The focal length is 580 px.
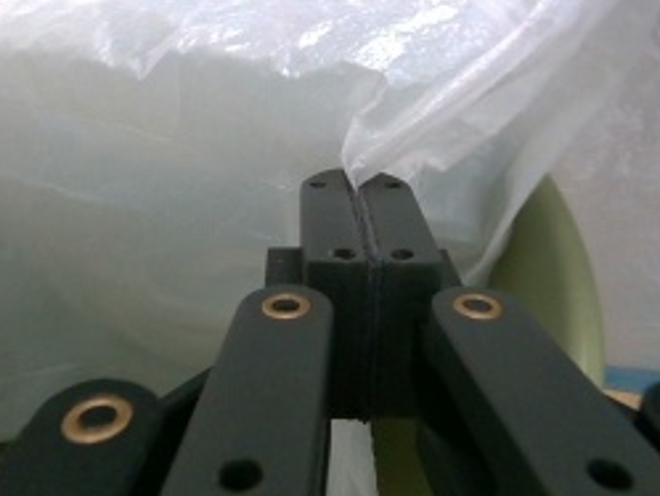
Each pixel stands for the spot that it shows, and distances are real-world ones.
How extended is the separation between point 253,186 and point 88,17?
5.8 centimetres

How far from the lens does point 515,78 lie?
12.9 cm

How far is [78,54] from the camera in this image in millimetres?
132

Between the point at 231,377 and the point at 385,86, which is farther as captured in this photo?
the point at 385,86

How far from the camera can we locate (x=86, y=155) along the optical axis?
0.14 metres

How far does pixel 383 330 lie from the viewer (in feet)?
0.29

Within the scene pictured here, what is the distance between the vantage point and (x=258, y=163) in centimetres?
13.7

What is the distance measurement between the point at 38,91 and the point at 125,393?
4.02 inches

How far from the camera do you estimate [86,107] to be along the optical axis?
135 mm

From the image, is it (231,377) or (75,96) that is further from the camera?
(75,96)

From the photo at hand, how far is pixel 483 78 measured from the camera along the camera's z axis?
0.13 m

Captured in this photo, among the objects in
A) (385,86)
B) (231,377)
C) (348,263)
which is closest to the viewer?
(231,377)

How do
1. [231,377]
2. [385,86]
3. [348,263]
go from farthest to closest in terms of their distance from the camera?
[385,86], [348,263], [231,377]

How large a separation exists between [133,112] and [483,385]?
107mm

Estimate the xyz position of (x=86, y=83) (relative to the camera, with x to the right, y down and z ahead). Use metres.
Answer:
(-0.057, -0.039, 0.133)

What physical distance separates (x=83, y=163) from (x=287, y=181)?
0.05 meters

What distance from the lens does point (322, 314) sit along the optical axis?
0.243 feet

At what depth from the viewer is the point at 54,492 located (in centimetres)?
5.0

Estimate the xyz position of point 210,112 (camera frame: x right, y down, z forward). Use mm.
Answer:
(-28, -32, 134)

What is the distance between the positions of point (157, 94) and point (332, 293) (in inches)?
2.98

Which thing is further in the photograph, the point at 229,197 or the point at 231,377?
the point at 229,197

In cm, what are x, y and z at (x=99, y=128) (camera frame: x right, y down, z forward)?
(-5.6, -2.9, 13.7)
